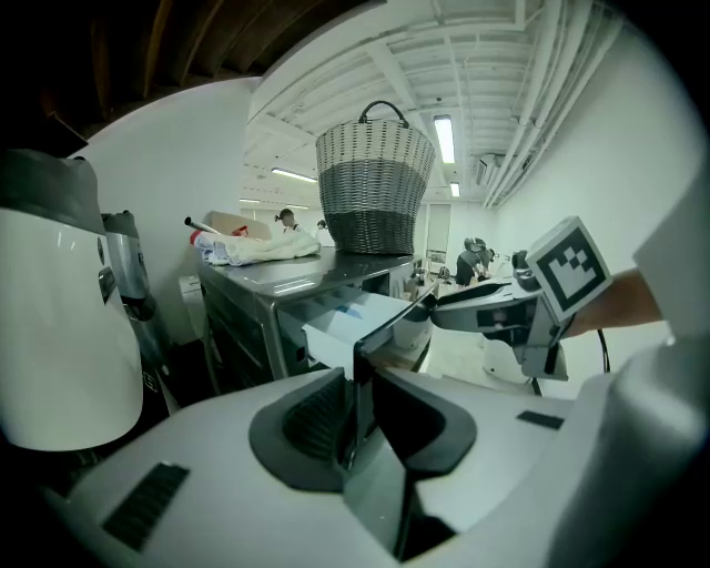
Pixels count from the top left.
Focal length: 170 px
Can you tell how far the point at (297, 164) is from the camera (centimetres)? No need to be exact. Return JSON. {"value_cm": 319}
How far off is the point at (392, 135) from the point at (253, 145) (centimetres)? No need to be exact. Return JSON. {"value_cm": 339}
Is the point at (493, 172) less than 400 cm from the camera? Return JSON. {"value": true}
